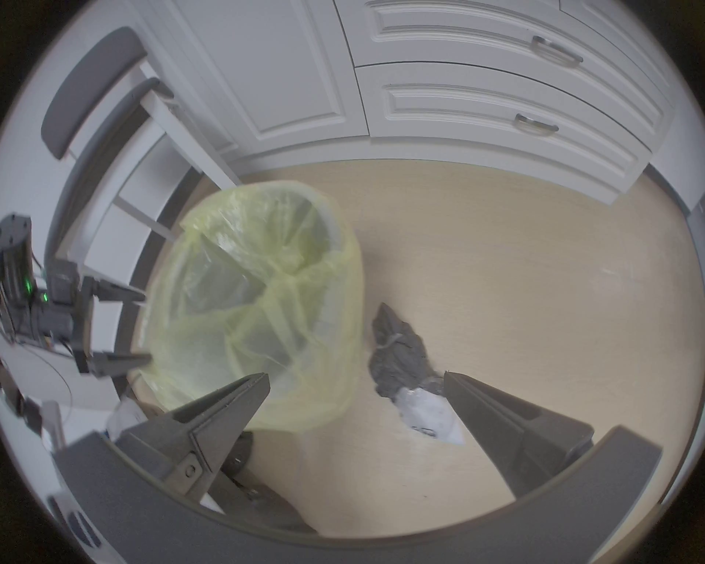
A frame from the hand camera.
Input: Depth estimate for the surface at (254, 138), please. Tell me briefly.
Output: Roughly 478 millimeters from the viewpoint.
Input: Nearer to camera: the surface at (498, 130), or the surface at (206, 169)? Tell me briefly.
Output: The surface at (206, 169), it seems.
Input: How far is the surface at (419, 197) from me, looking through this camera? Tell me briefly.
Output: Looks like 419 millimeters.
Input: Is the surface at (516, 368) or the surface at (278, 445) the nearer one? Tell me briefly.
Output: the surface at (516, 368)
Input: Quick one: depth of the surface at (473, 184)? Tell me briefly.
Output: Close to 396 millimeters.
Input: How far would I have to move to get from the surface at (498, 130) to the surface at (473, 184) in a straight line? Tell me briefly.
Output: Somewhere around 147 millimeters.
